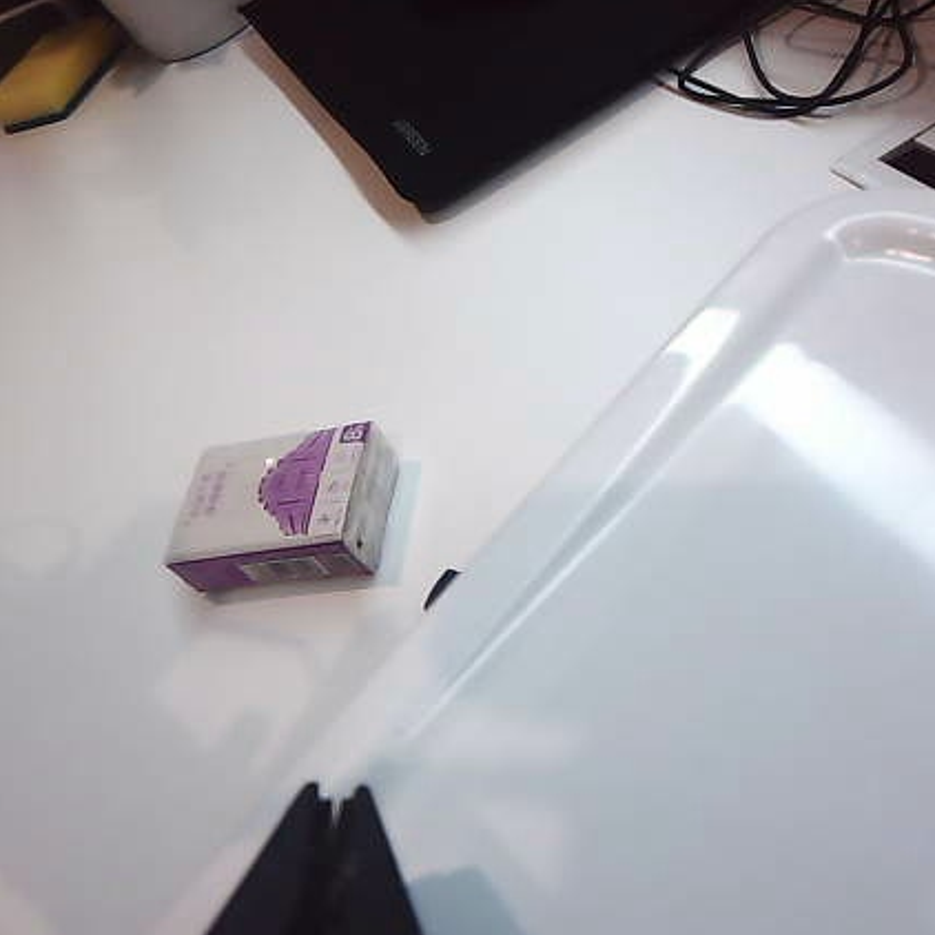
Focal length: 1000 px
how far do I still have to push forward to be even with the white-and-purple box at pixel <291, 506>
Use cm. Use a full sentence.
The white-and-purple box at pixel <291, 506> lies ahead of the gripper tips, along the gripper axis, by 22.3 cm.
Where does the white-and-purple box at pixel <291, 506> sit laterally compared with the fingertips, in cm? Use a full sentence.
The lateral move that lines the hand up with the white-and-purple box at pixel <291, 506> is 4.5 cm to the left.
